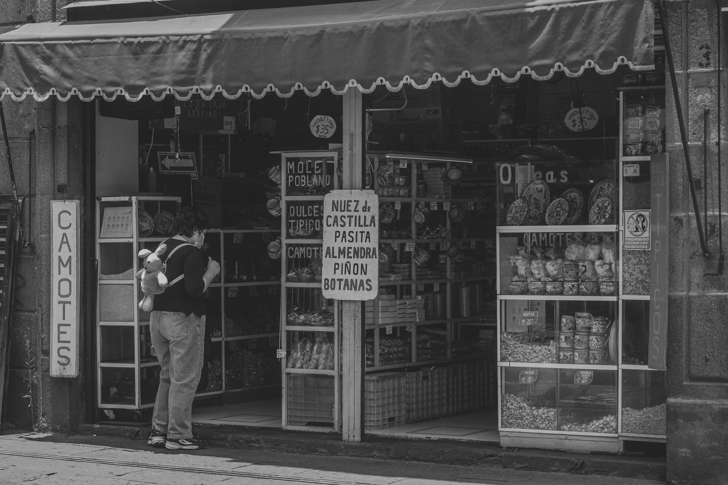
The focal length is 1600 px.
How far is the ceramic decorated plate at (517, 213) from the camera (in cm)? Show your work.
Edges: (522, 197), (512, 225)
True span ≈ 24.9 cm
Apparent span = √((522 - 512)² + (225 - 197)²) = 30 px
Depth = focal length · true span / apparent span = 1600 · 24.9 / 30 = 1328.0 cm
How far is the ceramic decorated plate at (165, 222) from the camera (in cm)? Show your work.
Edges: (164, 210), (164, 235)
True span ≈ 24.4 cm
Apparent span = 235 - 210 = 25 px
Depth = focal length · true span / apparent span = 1600 · 24.4 / 25 = 1561.6 cm
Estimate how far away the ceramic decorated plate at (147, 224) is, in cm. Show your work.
Edges: (142, 209), (144, 236)
True span ≈ 26.6 cm
Apparent span = √((144 - 142)² + (236 - 209)²) = 27 px
Depth = focal length · true span / apparent span = 1600 · 26.6 / 27 = 1576.3 cm
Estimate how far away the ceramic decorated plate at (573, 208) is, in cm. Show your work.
Edges: (569, 188), (575, 223)
True span ≈ 28.5 cm
Apparent span = √((575 - 569)² + (223 - 188)²) = 36 px
Depth = focal length · true span / apparent span = 1600 · 28.5 / 36 = 1266.7 cm
